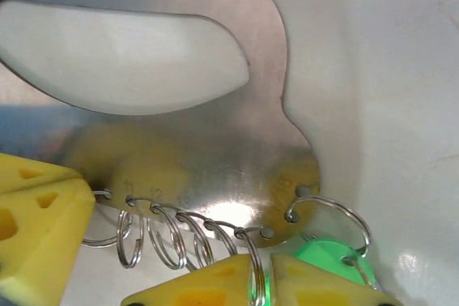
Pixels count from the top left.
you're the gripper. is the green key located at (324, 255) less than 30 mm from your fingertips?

Yes

